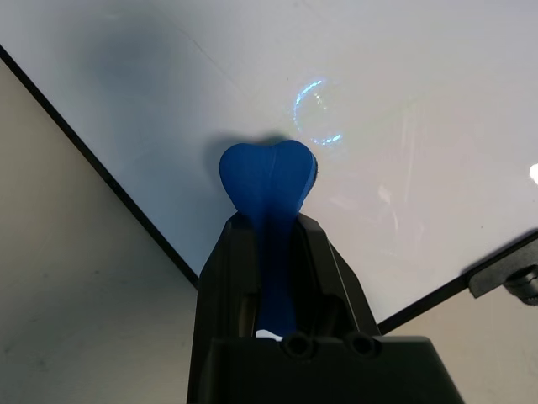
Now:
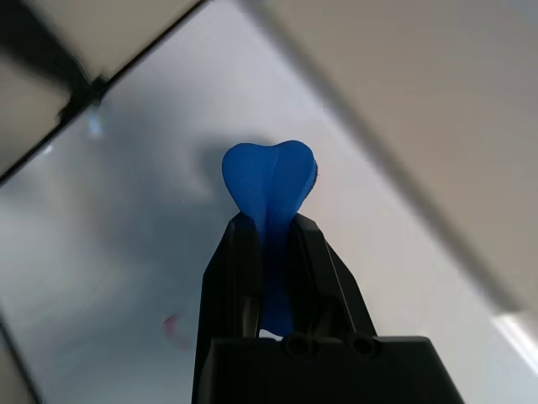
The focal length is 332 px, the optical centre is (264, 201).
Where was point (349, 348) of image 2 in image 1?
on the gripper
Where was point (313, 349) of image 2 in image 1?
on the gripper
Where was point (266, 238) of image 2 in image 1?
moved
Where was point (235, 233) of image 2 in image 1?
on the gripper
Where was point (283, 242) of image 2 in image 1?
moved
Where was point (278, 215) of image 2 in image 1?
moved
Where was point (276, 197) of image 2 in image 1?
moved
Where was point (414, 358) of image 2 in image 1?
on the gripper
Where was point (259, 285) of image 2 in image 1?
on the gripper
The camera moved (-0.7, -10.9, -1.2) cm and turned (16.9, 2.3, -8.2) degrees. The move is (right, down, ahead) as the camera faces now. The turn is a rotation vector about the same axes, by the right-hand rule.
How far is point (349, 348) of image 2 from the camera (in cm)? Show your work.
Same point in image 1: it moves with the camera, so can't triangulate
Depth ≈ 6.5 cm
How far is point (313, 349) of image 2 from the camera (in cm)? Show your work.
Same point in image 1: it moves with the camera, so can't triangulate
Depth ≈ 6.5 cm
